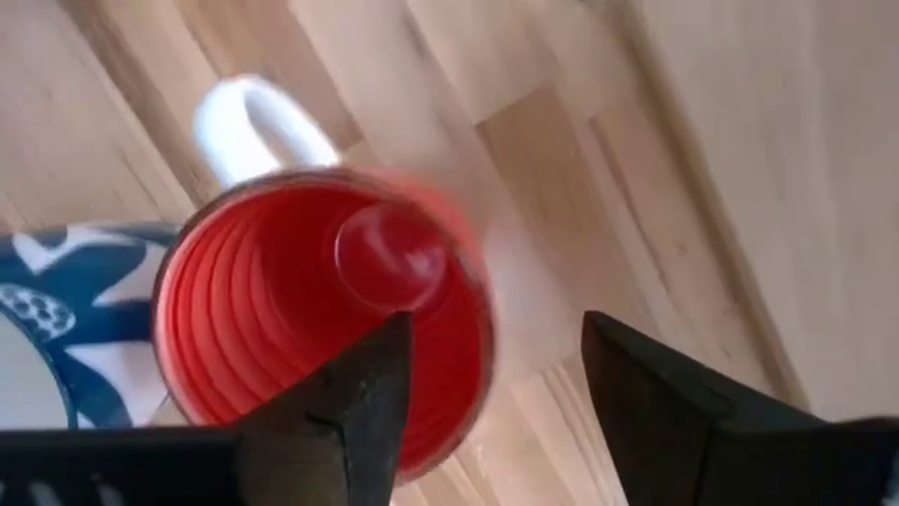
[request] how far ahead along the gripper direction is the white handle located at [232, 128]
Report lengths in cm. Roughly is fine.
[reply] 3 centimeters
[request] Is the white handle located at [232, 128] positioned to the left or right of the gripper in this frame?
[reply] Left
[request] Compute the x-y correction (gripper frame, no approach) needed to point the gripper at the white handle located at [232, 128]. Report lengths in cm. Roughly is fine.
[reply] 7 centimeters to the left and 4 centimeters up
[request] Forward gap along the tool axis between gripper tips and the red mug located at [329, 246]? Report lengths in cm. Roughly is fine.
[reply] 9 centimeters
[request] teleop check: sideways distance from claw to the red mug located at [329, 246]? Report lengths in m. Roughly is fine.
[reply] 0.07 meters to the left
